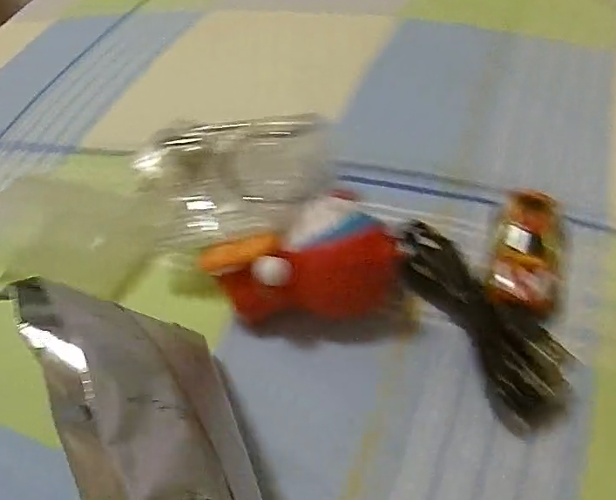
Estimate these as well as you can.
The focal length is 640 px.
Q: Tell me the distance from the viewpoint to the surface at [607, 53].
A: about 0.375 meters
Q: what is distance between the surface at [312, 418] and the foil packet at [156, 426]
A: about 0.098 meters
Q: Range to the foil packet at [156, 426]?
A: about 0.128 meters
